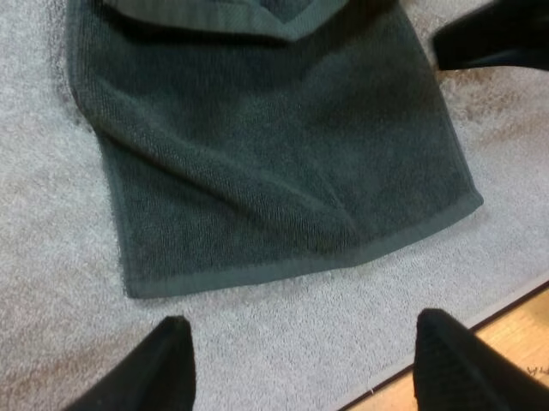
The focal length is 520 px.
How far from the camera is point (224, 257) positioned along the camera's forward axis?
0.341m

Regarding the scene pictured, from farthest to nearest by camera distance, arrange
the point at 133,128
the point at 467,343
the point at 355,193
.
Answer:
the point at 355,193
the point at 133,128
the point at 467,343

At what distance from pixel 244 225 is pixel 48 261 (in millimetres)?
119

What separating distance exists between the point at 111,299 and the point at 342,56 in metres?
0.243

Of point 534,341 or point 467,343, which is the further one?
point 534,341

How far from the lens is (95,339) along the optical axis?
0.305m

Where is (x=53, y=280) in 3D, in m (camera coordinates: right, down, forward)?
(-0.133, 0.038, 0.302)

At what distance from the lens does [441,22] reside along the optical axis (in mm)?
450

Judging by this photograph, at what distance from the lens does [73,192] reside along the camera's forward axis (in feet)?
1.034

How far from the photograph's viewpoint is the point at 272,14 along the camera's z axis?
1.259 ft

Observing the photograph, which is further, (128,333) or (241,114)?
(241,114)

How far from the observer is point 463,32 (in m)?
0.287

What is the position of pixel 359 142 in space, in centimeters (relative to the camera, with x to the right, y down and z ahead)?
(5.6, -5.5, 39.5)

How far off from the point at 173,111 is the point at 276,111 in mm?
74

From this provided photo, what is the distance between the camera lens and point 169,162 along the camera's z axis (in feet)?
1.100

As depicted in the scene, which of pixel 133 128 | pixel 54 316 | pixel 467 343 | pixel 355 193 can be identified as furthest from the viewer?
pixel 355 193

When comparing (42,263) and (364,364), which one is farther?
(364,364)

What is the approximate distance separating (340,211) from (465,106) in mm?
157

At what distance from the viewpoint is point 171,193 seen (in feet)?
1.096

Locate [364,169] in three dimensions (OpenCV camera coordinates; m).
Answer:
(0.059, -0.035, 0.393)

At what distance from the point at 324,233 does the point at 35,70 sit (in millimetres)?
212

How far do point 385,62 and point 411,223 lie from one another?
130 millimetres

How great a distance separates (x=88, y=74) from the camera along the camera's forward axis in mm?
327
